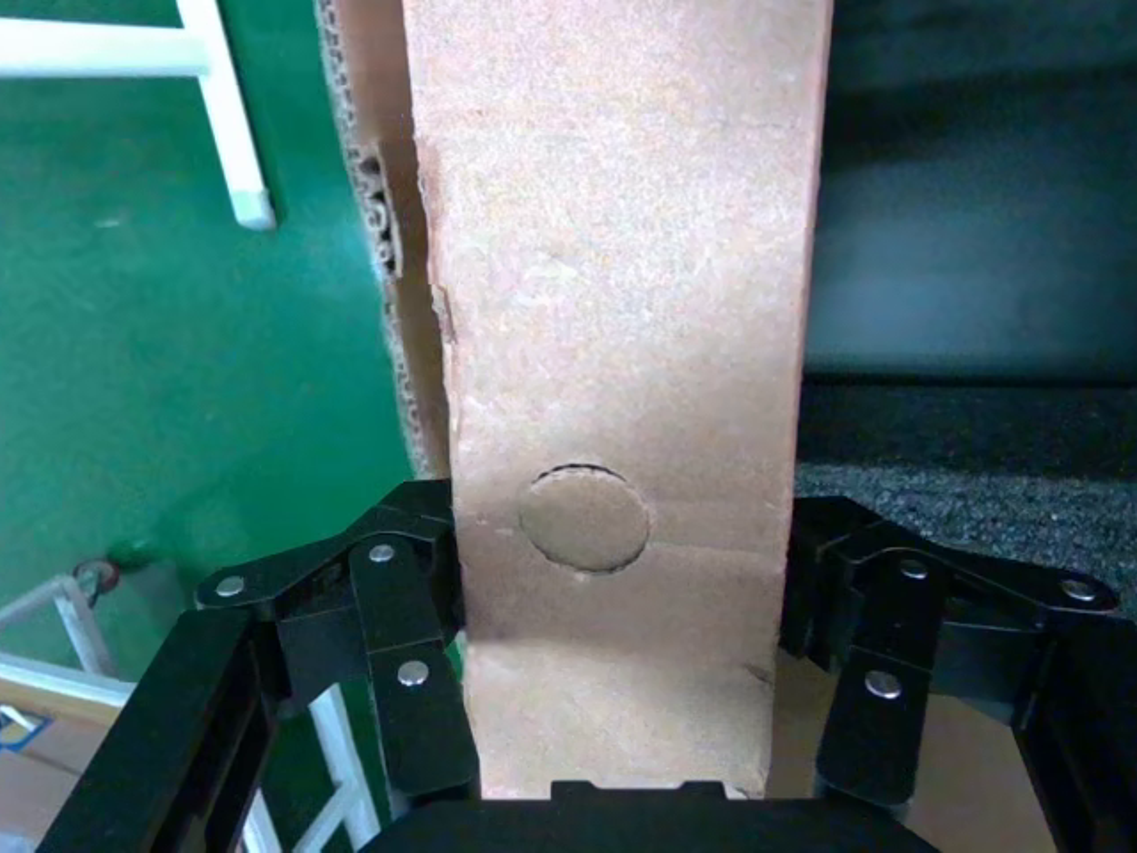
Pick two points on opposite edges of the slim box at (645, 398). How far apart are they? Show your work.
Physical size ≈ 5.4 cm
Edges: (448, 398), (798, 398)
Apparent size = 798 − 448 = 350 px
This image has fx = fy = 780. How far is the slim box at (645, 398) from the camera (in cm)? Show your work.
Depth = focal length × physical size ÷ apparent size = 780 × 5.4 ÷ 350 = 12.0 cm
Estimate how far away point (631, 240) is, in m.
0.112
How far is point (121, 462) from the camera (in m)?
1.412
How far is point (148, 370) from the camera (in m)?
1.263
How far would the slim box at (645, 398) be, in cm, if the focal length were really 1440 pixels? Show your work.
Depth = focal length × physical size ÷ apparent size = 1440 × 5.4 ÷ 350 = 22.2 cm
